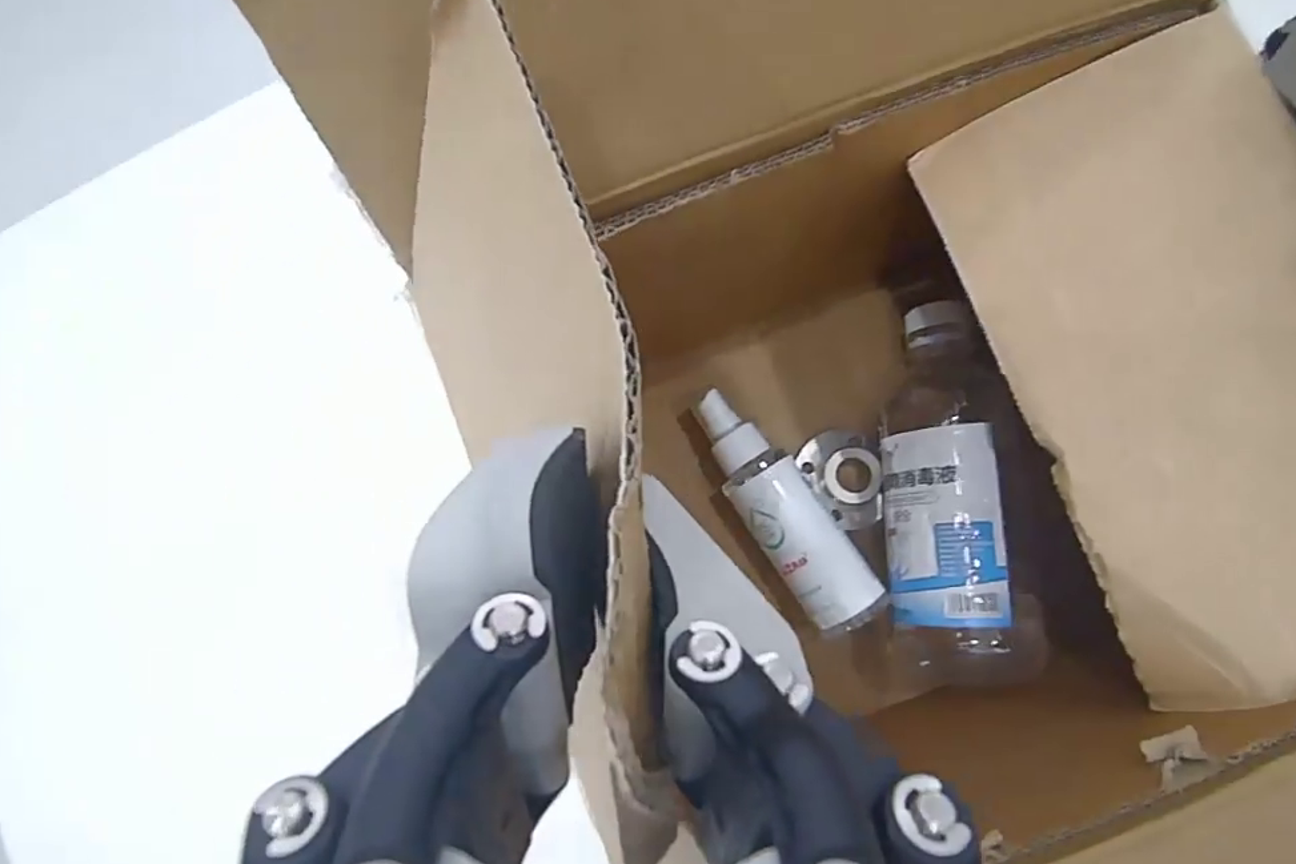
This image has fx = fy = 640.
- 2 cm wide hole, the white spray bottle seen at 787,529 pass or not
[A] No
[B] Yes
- A
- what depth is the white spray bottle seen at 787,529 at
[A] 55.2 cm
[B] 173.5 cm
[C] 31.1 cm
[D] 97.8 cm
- C
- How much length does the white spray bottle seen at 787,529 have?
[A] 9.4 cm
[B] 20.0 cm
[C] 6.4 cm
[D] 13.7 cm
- D
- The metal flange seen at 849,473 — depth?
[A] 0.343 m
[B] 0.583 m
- A
